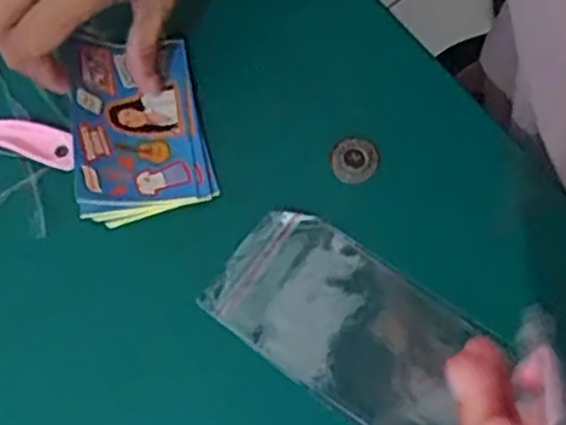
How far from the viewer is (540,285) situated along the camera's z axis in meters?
0.357

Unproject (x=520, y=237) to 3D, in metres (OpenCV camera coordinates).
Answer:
(0.116, 0.012, 0.364)

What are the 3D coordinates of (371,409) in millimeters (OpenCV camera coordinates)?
(42, 95, 351)

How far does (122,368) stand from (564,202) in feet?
0.773

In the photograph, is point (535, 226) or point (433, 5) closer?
point (535, 226)

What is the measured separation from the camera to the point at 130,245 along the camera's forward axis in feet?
1.289

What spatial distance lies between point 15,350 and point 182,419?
3.58 inches

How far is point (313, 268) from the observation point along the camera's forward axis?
36.6cm

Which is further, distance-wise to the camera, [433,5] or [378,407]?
[433,5]

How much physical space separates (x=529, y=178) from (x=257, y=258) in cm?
14.1

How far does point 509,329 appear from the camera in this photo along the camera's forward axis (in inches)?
13.69

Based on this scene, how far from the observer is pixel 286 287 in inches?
14.38

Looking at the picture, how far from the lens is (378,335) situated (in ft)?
1.175

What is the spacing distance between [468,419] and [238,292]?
0.633ft

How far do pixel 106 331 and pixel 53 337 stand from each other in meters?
0.026

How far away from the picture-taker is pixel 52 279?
38.3 centimetres

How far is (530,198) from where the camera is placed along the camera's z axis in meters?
0.372

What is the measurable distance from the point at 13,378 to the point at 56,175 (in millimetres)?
106

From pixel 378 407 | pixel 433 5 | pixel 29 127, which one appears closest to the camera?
pixel 378 407

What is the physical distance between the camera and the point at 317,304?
362 millimetres

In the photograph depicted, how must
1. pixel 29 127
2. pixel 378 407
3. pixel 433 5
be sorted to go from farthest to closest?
pixel 433 5 > pixel 29 127 > pixel 378 407

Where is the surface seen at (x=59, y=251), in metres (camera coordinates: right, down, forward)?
(-0.117, 0.021, 0.386)

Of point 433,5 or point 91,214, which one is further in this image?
point 433,5
